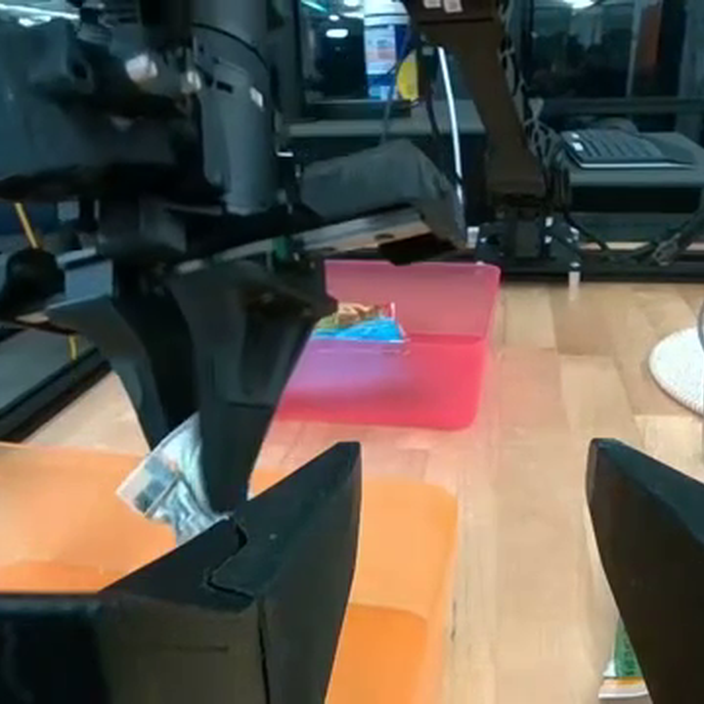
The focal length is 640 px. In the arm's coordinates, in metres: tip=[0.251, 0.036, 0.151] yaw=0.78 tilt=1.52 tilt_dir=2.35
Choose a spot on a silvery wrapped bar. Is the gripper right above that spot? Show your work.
Silvery wrapped bar: pixel (169, 485)
Going straight down, the gripper lands: below the image
Error right in the image ~ -0.086 m
Error up in the image ~ 0.070 m
Image right, in the arm's axes = (cos(yaw), sin(yaw)) = (cos(0.78), sin(0.78)) = (0.711, 0.703)
Image up, in the arm's axes = (-sin(yaw), cos(yaw)) = (-0.703, 0.711)
Move = error right * image right + error up * image up = -0.086 * (0.711, 0.703) + 0.070 * (-0.703, 0.711) = (-0.110, -0.011) m
Target = tip + move = (0.251, 0.036) + (-0.110, -0.011) = (0.141, 0.025) m
Length of the move = sqrt((-0.110)**2 + (-0.011)**2) = 0.111 m
Lined up (within 0.02 m)? 0.111 >= 0.02, so no
